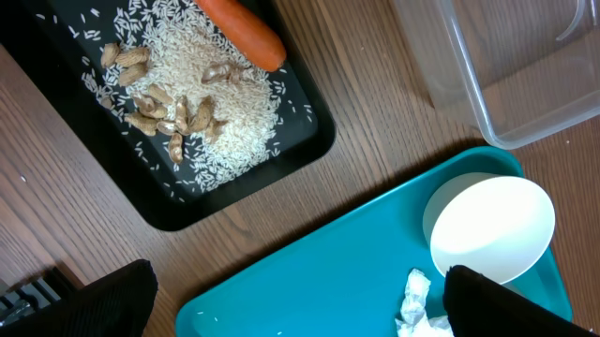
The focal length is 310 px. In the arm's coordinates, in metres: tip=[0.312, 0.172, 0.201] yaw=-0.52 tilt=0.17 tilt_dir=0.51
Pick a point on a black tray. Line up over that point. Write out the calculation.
Black tray: at (40, 43)
Going straight down, the gripper lands at: (282, 138)
Gap right in the image ~ -0.194 m
Gap up in the image ~ 0.081 m
Image right, in the arm's axes = (cos(yaw), sin(yaw)) = (cos(-0.52), sin(-0.52)) = (0.868, -0.497)
Image up, in the arm's axes = (-sin(yaw), cos(yaw)) = (0.497, 0.868)
Move = gap right * image right + gap up * image up = -0.194 * (0.868, -0.497) + 0.081 * (0.497, 0.868) = (-0.128, 0.167) m
Goal = tip + move = (0.312, 0.172) + (-0.128, 0.167) = (0.184, 0.339) m
Distance to move = sqrt((-0.128)**2 + 0.167**2) = 0.210 m
Lined up before the move (within 0.02 m)? 0.210 >= 0.02, so no
